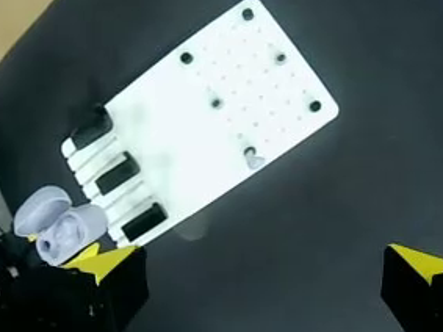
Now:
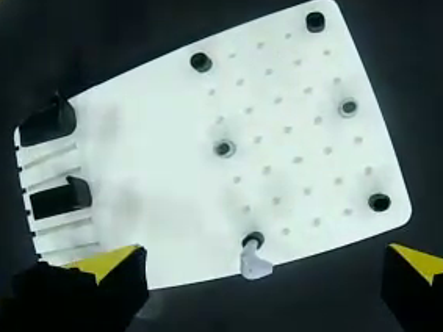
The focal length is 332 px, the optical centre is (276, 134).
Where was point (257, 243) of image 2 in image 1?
[252, 151]
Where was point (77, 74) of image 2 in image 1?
[96, 94]
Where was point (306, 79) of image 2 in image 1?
[251, 49]
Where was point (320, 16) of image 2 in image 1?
[249, 10]
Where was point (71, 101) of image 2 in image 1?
[106, 107]
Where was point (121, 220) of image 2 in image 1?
[164, 170]
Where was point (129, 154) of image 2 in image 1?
[156, 128]
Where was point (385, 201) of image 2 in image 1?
[318, 104]
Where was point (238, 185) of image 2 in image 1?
[230, 122]
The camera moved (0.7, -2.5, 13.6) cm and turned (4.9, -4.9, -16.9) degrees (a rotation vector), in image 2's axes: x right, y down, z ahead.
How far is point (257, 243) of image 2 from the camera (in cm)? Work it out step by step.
In image 1: (252, 151)
Lens distortion: too large to triangulate
Depth ≈ 18.4 cm
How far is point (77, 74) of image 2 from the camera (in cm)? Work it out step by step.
In image 1: (96, 94)
Lens distortion: too large to triangulate
Depth ≈ 24.1 cm
